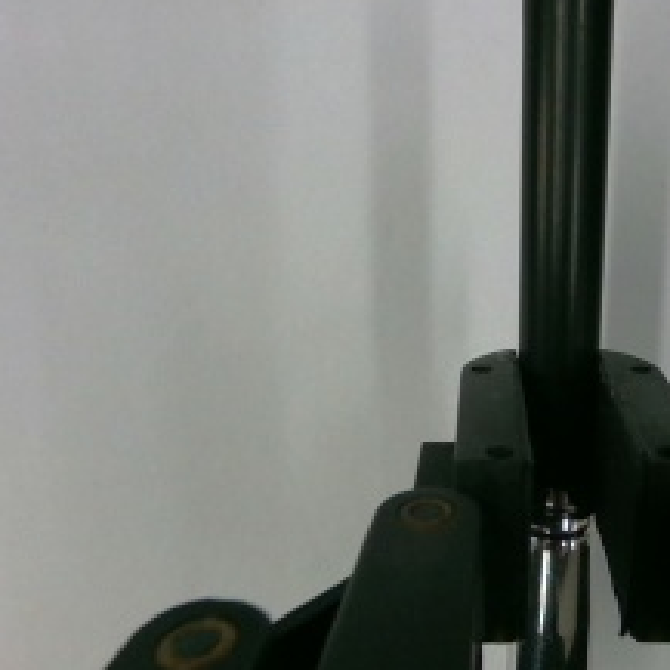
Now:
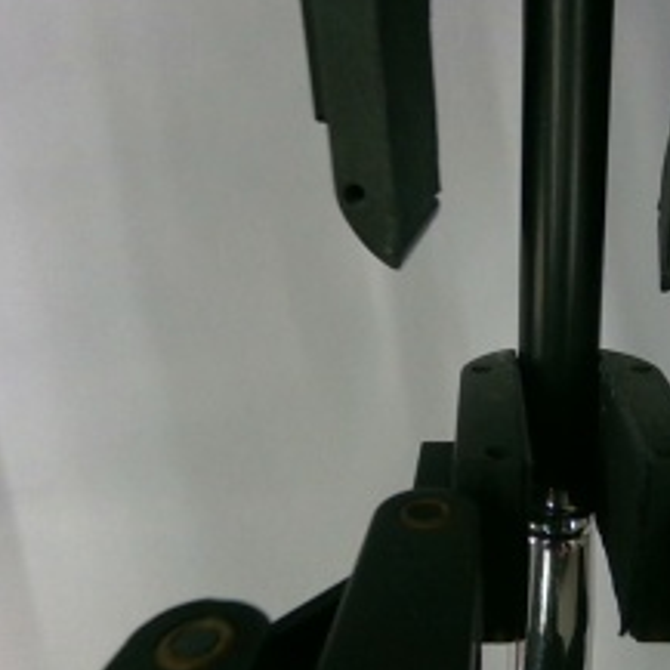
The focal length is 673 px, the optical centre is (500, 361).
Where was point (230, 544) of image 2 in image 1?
[158, 69]
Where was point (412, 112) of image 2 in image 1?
moved
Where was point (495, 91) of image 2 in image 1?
out of view
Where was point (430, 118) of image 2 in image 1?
moved
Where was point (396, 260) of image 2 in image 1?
moved
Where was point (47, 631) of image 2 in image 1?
out of view
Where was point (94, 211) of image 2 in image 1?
out of view
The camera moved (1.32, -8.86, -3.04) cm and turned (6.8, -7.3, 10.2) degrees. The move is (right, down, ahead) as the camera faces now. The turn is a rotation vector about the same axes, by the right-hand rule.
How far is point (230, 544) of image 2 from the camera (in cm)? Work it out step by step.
In image 1: (158, 69)
Lens distortion: small
With the camera's turn undone = (158, 69) rotated by (-6.8, 7.3, -10.2) degrees = (235, 224)
Shift in y = 224 - 544 = -320 px
Pixels from centre = 224 - 361 = -137 px
Depth = (focal length × move down - pixels from centre × move ahead) / shift = (673 × (-8.86) - (-137) × (-3.04)) / (-320) = (-5962.78 - 416.48) / (-320) = -6379.26 / (-320) = 19.9 cm
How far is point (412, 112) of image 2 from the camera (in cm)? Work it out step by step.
In image 1: it moved, so can't triangulate
Depth ≈ 9.2 cm
